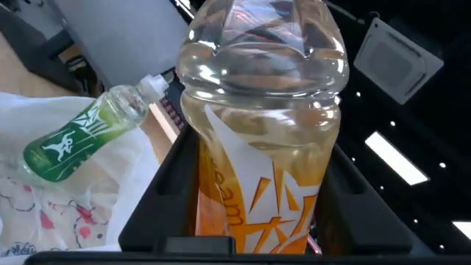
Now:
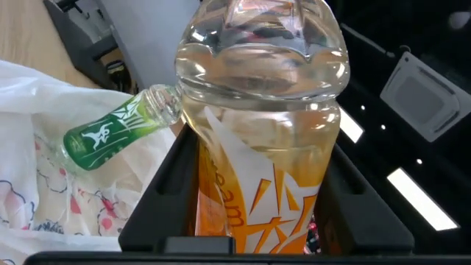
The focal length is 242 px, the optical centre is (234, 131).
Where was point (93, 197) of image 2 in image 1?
[66, 208]
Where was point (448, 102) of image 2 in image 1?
[416, 65]
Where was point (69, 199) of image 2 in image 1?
[39, 216]
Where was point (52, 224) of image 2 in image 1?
[22, 245]
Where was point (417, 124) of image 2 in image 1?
[389, 88]
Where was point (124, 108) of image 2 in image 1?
[85, 115]
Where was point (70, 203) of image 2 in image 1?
[40, 219]
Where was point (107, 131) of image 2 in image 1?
[70, 141]
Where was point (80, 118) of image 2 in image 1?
[39, 129]
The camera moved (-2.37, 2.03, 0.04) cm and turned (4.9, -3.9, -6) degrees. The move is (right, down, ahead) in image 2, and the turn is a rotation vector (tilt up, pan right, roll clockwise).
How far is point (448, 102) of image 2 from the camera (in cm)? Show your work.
In image 1: (416, 65)
Lens distortion: small
Corrected for the turn = (416, 65) rotated by (-4.9, 3.9, 6) degrees = (445, 105)
Shift in x = 445 - 448 = -3 px, too small to triangulate
Depth ≈ 226.7 cm
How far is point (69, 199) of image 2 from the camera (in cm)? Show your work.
In image 1: (39, 216)
Lens distortion: small
Corrected for the turn = (39, 216) rotated by (-4.9, 3.9, 6) degrees = (51, 215)
Shift in x = 51 - 69 = -18 px
Pixels from centre = 51 - 234 = -183 px
Depth = (focal length × move right - pixels from centre × move ahead) / shift = (242 × (-2.37) - (-183) × 0.04) / (-18) = (-573.54 - (-7.32)) / (-18) = -566.22 / (-18) = 31.5 cm
